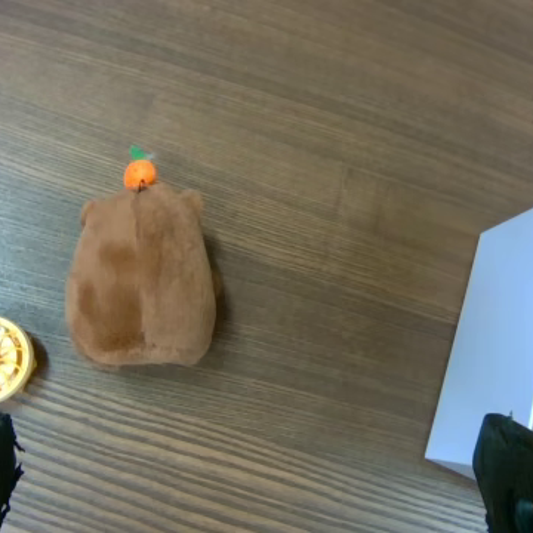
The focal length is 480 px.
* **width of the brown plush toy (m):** 0.074
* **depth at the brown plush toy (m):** 0.249
